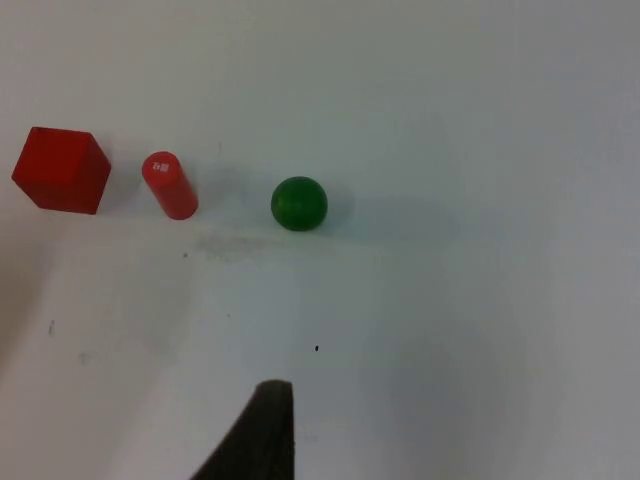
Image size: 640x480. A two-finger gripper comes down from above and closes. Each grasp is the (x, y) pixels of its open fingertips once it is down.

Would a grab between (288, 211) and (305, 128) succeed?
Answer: No

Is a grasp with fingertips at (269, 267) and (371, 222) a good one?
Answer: No

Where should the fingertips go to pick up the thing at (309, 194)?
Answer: [[264, 217], [336, 206]]

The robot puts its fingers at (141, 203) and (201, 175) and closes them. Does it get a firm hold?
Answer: Yes

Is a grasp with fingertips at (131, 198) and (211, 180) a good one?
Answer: Yes

